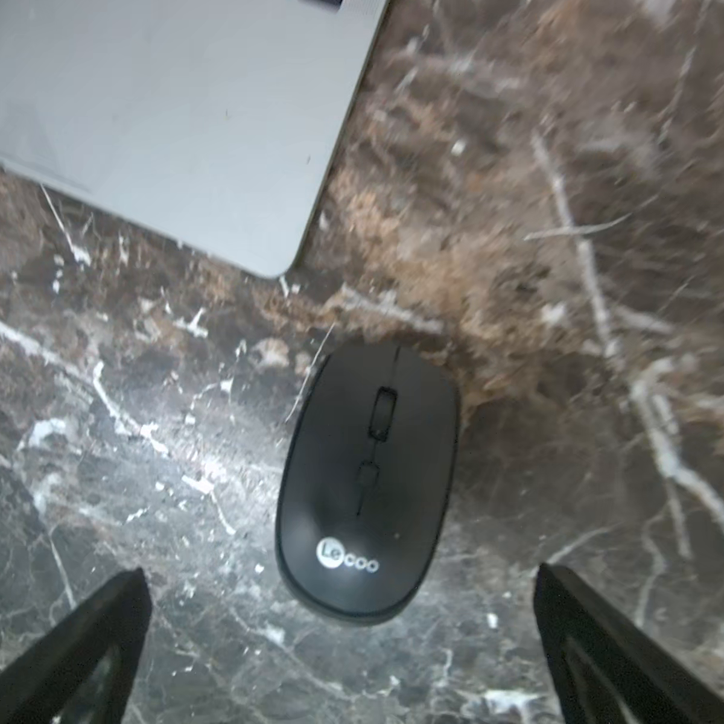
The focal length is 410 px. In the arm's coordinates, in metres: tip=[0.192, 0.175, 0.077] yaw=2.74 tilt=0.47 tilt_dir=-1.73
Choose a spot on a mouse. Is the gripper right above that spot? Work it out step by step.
Mouse: at (367, 483)
Where the gripper would land: (359, 520)
Gap right in the picture ≈ 0.002 m
Gap up in the picture ≈ 0.012 m
Picture right, in the arm's axes = (cos(yaw), sin(yaw)) = (cos(2.74), sin(2.74)) = (-0.920, 0.391)
Picture up, in the arm's axes = (-sin(yaw), cos(yaw)) = (-0.391, -0.920)
Move = gap right × picture right + gap up × picture up = 0.002 × (-0.920, 0.391) + 0.012 × (-0.391, -0.920) = (-0.007, -0.010) m
Goal = tip + move = (0.192, 0.175) + (-0.007, -0.010) = (0.185, 0.165) m
Distance to move = √((-0.007)² + (-0.010)²) = 0.012 m
Lined up (within 0.02 m)? 0.012 < 0.02, so yes
